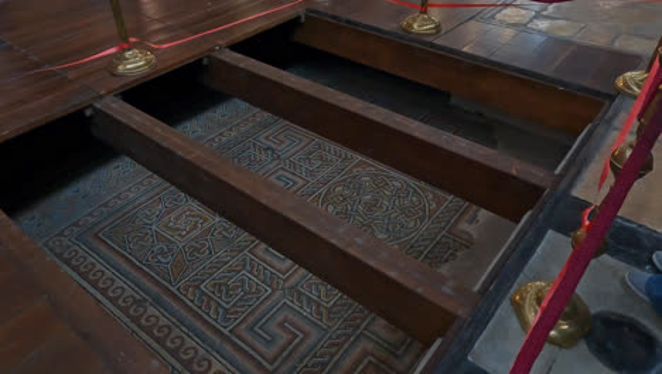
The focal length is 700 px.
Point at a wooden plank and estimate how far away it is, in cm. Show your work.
Position in the image: (293, 225)
Edges: (95, 106), (466, 316)
Size in the image = sqrt((466 - 95)**2 + (316 - 106)**2) = 426 px
Real size ~ 185.8 cm
Depth = focal length * real size / size in the image = 700 * 185.8 / 426 = 305.3 cm
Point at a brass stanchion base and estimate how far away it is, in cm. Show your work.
Position in the image: (565, 325)
Edges: (514, 293), (587, 332)
Size in the image = sqrt((587 - 514)**2 + (332 - 293)**2) = 83 px
Real size ~ 28.9 cm
Depth = focal length * real size / size in the image = 700 * 28.9 / 83 = 243.7 cm
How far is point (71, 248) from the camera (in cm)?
386.4
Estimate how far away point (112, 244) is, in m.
3.887
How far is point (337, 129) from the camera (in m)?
3.986
